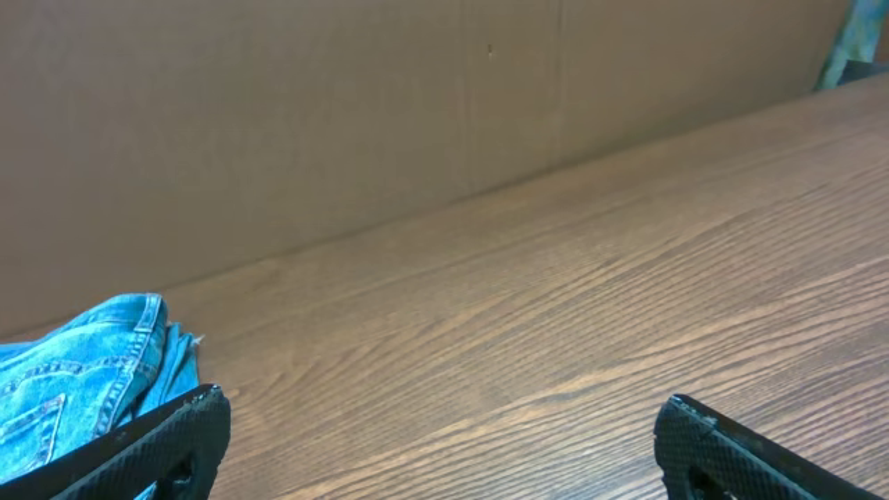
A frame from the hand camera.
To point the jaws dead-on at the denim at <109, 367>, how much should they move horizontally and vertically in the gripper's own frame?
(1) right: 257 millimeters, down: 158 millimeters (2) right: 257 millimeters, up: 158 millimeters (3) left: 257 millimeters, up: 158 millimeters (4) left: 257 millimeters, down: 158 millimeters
4
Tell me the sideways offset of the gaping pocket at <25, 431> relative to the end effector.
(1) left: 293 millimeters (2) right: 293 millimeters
1
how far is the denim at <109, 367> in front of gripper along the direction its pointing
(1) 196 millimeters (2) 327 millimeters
1
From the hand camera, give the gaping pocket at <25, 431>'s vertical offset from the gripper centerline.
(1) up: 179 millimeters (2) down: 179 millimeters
2
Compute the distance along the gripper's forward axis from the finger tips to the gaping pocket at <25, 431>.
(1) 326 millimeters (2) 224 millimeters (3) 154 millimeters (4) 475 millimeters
3
